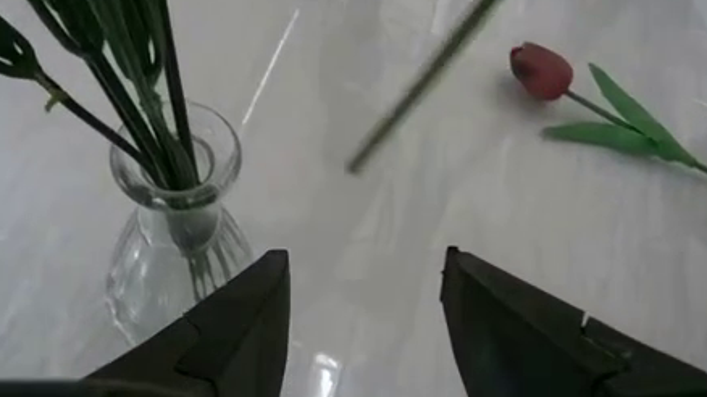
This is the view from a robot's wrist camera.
Prompt: Work out how the tool tip must move in its own frame to touch the dark red bud @ (x=543, y=70).
A) right 148 mm; up 3 mm; forward 284 mm
B) left 148 mm; up 3 mm; forward 284 mm
Response: A

